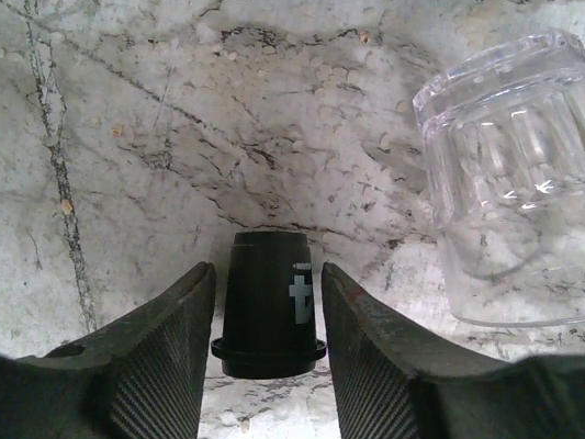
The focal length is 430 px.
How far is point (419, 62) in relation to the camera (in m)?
0.16

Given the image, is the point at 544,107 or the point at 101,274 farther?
the point at 101,274

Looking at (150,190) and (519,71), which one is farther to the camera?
(150,190)

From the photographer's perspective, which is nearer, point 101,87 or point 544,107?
point 544,107

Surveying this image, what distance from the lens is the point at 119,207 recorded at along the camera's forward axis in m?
0.15

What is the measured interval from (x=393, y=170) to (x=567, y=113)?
0.06 m

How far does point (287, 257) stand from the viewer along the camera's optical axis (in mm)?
135

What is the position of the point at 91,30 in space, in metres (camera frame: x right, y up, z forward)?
(-0.068, 0.064, 0.141)

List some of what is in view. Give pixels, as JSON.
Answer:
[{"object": "clear glass", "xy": [525, 184]}]

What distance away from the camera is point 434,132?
13.5 cm

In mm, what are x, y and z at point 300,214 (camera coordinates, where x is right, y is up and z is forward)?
(3, 2, 154)

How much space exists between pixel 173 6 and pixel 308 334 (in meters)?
0.12

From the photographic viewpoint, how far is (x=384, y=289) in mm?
161

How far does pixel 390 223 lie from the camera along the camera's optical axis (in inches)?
6.26

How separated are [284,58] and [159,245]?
79mm

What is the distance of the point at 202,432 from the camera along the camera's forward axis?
156 millimetres

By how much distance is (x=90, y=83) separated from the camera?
0.14 meters

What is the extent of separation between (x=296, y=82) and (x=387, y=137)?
3.8cm
